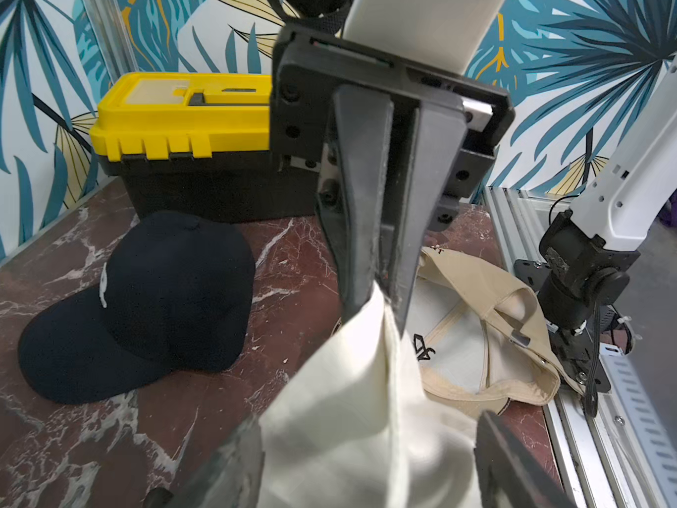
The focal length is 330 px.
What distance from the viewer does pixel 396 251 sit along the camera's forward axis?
0.109 m

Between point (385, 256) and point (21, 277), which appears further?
point (21, 277)

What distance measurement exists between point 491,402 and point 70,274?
55.0cm

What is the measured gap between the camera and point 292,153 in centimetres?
14.6

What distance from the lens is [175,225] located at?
391 millimetres

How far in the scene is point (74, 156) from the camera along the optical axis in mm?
614

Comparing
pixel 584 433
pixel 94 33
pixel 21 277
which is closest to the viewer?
pixel 584 433

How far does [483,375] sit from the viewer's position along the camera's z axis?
383mm

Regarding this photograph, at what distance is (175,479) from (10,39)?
1.929ft

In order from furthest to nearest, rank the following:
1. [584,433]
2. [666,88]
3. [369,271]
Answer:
1. [584,433]
2. [666,88]
3. [369,271]

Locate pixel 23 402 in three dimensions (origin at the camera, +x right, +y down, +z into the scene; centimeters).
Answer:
(-30.9, 13.6, 36.7)

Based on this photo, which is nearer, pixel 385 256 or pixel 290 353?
pixel 385 256

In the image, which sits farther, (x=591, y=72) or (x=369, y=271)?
(x=591, y=72)

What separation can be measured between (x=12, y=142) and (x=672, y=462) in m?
0.910

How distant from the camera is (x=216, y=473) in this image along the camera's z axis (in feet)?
0.249

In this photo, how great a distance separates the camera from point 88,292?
43.8cm

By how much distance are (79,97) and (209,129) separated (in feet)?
1.079

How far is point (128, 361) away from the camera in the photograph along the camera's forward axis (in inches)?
15.07

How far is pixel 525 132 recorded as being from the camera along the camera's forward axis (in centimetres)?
60.1

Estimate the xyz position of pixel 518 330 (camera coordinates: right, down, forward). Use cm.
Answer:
(21.8, 8.5, 38.6)

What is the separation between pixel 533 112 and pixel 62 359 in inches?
29.82

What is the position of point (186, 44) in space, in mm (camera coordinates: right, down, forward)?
(-274, -360, 620)

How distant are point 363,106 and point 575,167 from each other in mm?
706
